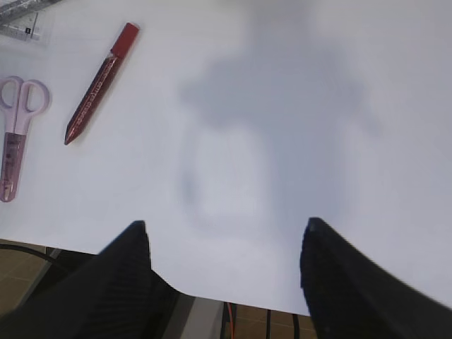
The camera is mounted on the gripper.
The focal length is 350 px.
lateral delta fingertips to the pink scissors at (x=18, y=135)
197 mm to the left

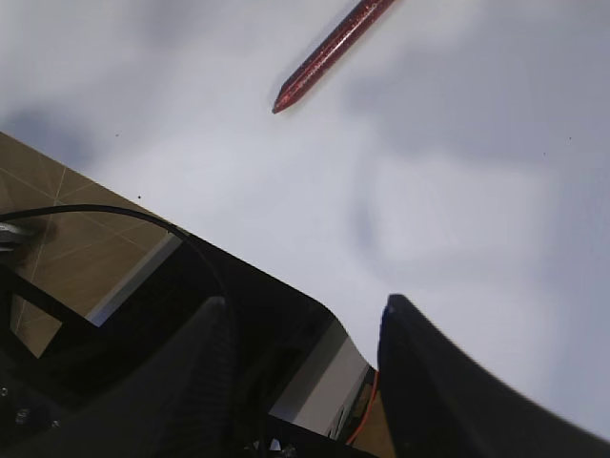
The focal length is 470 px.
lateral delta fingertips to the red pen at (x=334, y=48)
23 mm to the right

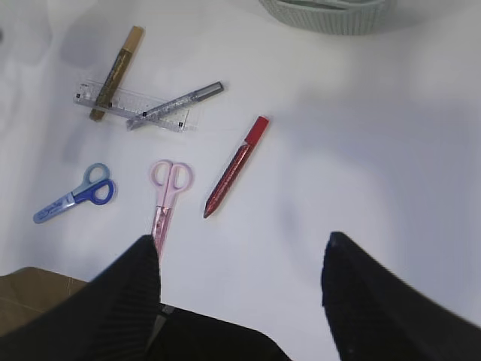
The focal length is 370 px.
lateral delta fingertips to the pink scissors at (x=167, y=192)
80 mm to the left

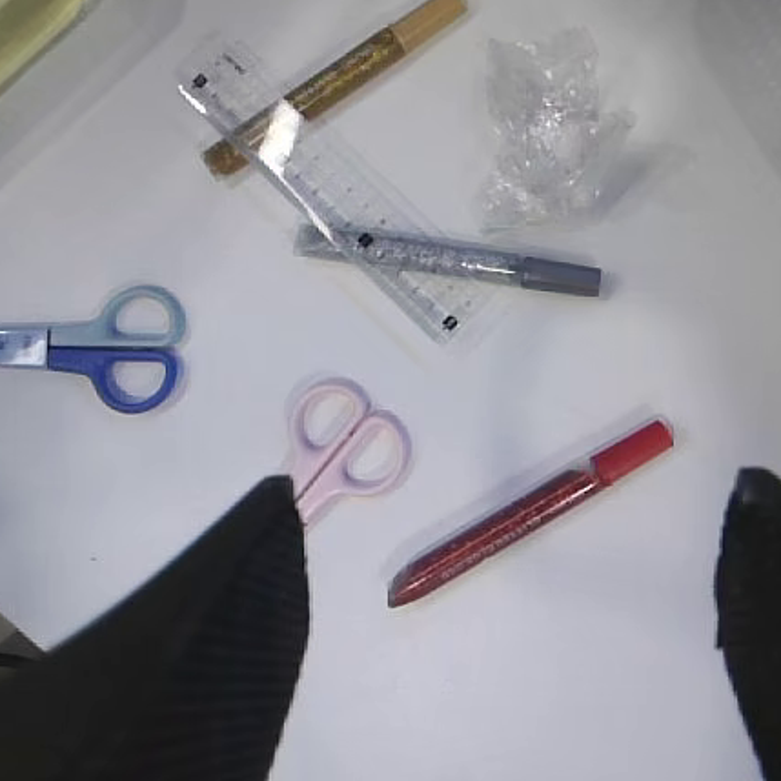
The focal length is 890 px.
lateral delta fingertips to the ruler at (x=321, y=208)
75 mm to the left

